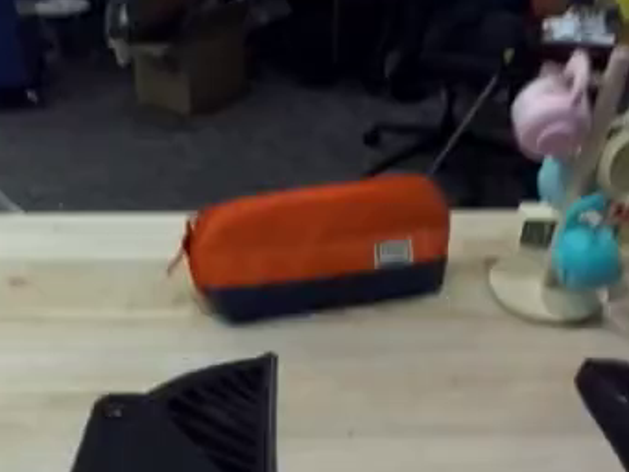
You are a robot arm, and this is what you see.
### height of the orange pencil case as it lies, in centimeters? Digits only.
9.8

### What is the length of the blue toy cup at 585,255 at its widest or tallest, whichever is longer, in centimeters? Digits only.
6.9

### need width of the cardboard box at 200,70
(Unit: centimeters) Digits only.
53.5

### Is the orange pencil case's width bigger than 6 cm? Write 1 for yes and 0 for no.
1

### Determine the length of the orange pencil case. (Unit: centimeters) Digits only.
23.1

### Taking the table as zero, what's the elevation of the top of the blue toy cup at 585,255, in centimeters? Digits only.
10.9

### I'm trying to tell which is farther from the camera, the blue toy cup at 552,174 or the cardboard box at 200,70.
cardboard box

